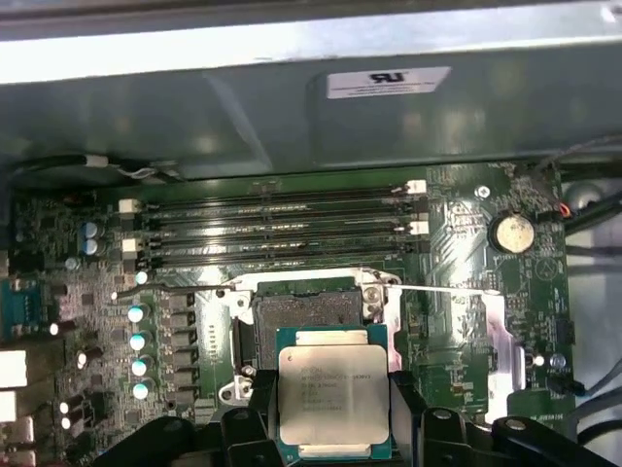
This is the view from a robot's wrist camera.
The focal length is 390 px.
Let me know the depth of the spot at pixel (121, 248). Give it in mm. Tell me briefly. In camera coordinates, the spot at pixel (121, 248) has a depth of 196 mm.
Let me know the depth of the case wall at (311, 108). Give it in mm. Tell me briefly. In camera coordinates, the case wall at (311, 108) has a depth of 117 mm.
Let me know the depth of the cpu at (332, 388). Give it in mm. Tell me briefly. In camera coordinates, the cpu at (332, 388) has a depth of 151 mm.
